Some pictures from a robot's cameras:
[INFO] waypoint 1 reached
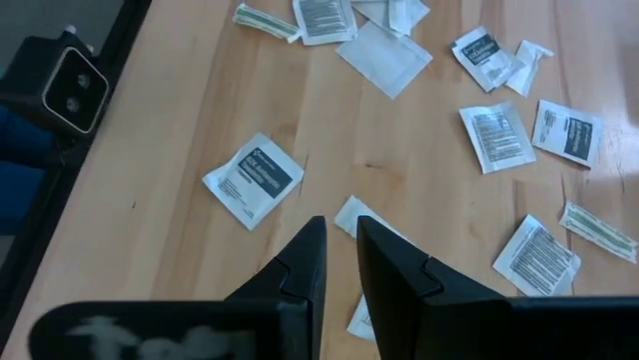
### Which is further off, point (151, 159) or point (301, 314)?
point (151, 159)

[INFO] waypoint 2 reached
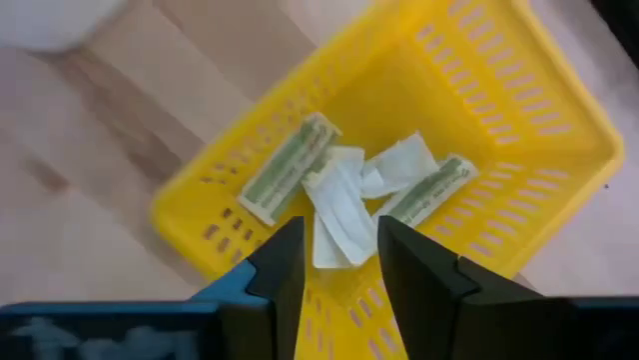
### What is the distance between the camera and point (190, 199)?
11.5 cm

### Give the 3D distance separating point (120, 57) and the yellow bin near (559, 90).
19.4 cm

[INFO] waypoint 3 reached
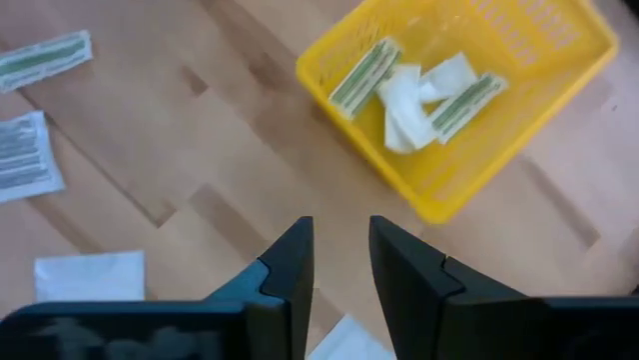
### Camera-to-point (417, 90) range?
21.9 cm

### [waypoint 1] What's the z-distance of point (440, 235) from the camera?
23.8 cm

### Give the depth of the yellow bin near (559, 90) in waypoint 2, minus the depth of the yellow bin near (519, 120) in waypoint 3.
-5.9 cm

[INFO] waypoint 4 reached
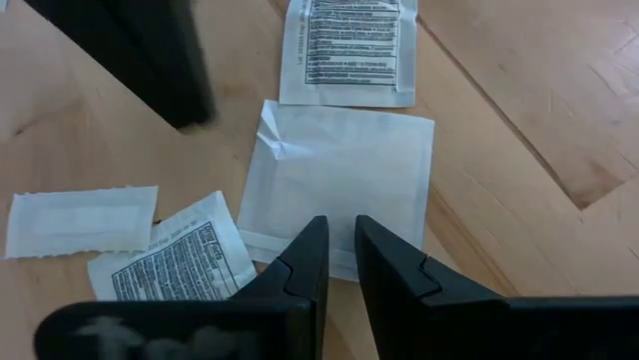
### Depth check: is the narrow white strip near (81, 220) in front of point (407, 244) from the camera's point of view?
no

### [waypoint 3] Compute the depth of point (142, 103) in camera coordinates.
20.8 cm

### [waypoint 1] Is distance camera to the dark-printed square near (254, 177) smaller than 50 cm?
yes

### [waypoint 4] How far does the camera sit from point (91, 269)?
11.8 cm

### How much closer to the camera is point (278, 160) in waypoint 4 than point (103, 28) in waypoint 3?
8.7 cm

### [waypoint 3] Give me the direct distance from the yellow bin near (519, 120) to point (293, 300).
18.8 cm

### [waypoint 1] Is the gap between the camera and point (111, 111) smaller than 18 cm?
no

